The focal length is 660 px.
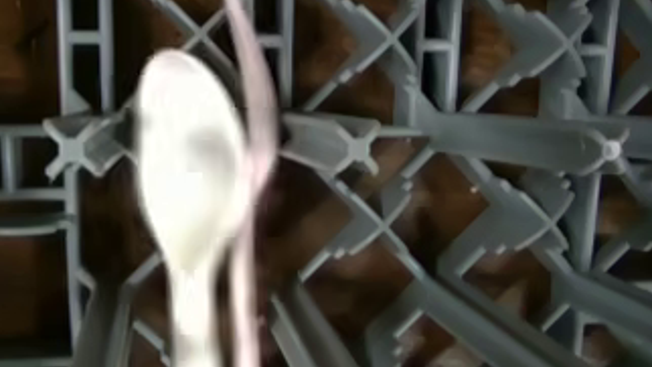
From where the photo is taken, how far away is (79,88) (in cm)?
18.5

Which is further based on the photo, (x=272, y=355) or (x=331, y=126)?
(x=272, y=355)

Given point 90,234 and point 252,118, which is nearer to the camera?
point 252,118

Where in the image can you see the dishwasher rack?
(632, 153)

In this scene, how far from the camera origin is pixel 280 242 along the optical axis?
0.21m

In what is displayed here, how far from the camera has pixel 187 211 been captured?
0.562 feet

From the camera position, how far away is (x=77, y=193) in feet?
0.62

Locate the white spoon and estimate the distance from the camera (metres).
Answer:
[189, 175], 0.171 metres

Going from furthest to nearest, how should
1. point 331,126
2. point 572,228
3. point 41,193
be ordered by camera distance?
point 572,228 > point 41,193 > point 331,126

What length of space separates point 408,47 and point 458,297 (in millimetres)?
78

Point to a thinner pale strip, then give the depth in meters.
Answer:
(252, 114), 0.176 meters

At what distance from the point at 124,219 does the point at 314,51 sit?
0.08 m

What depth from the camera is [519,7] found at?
0.20 meters

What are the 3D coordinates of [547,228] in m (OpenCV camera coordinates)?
(0.066, 0.014, 0.203)

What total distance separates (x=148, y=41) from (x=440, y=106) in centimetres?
9.2

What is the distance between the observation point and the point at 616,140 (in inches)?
5.37

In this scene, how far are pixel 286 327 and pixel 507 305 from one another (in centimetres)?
10.2

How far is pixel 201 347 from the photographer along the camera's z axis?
0.17m

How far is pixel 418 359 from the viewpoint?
23.6 cm

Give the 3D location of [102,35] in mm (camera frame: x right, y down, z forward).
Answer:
(-63, -42, 182)
